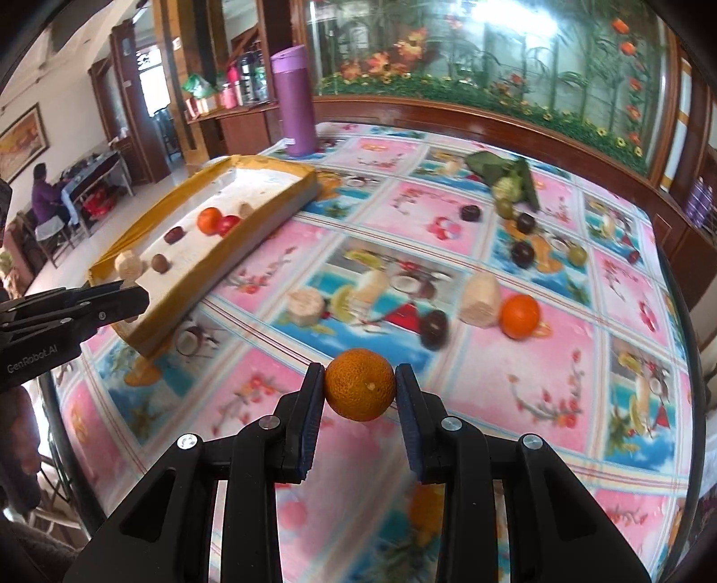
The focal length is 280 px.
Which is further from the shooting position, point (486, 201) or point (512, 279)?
point (486, 201)

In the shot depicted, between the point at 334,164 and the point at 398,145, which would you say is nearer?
the point at 334,164

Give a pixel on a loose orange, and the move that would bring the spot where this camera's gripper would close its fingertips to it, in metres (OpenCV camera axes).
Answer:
(520,316), offset (0.118, -0.024, 0.047)

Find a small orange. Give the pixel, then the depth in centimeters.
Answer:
(359,391), 10.6 centimeters

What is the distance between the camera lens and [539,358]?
0.179 meters

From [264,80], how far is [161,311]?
1741 mm

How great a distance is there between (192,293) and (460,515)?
25.5cm

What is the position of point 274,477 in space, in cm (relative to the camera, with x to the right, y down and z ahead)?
(-2.3, 5.1, 6.4)

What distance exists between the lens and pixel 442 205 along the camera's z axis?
0.319 meters

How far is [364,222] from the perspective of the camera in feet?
0.983

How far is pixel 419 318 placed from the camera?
0.212m

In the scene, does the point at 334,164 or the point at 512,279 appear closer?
the point at 512,279

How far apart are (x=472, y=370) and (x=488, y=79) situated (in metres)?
1.278

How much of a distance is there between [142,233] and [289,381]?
0.314 meters

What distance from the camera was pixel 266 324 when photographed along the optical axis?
0.216 m

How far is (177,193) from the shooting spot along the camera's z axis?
32.2 centimetres

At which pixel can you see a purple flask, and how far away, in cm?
(295, 101), 38.6 cm

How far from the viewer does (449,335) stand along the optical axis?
200mm

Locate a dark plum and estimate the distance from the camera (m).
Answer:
(434, 329), 0.182 m

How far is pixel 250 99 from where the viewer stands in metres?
1.323

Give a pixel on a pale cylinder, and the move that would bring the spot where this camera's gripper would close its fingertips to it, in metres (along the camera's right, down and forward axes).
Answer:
(482, 300), offset (0.089, -0.036, 0.054)

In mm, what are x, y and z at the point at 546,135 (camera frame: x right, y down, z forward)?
(777, -670, 772)
